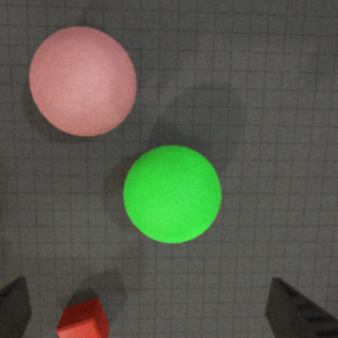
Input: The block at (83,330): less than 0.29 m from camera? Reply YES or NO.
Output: YES.
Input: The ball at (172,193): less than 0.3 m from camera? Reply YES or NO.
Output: YES.
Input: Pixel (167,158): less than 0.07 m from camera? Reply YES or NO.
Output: NO.
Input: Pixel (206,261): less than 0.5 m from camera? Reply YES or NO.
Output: YES.
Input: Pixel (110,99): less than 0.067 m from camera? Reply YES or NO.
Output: NO.
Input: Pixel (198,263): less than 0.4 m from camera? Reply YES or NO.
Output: YES.
